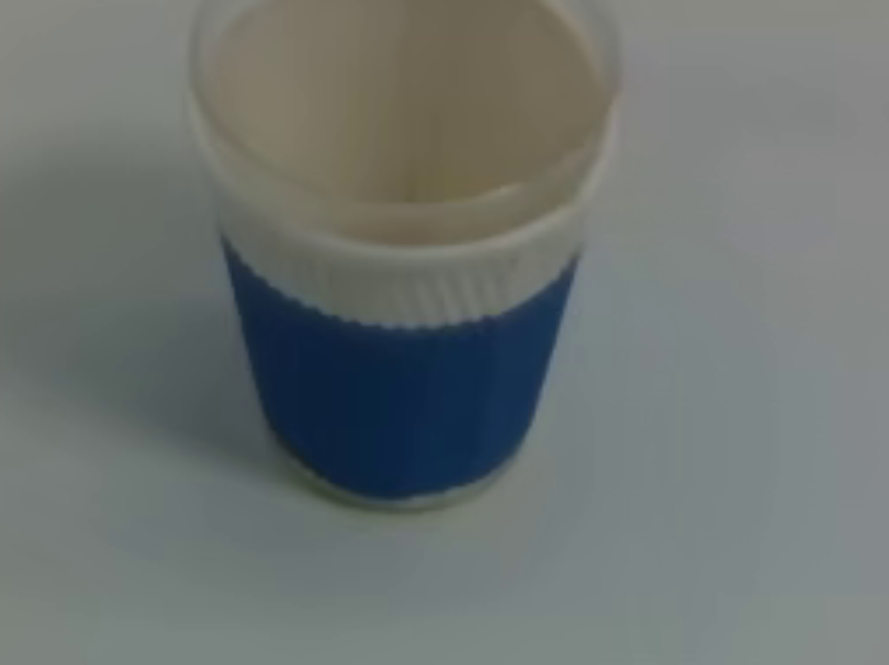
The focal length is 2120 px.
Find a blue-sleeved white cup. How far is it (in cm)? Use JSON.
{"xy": [407, 75], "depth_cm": 38.3}
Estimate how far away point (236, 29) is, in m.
0.360
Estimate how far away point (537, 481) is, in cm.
43.1
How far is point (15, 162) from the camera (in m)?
0.487
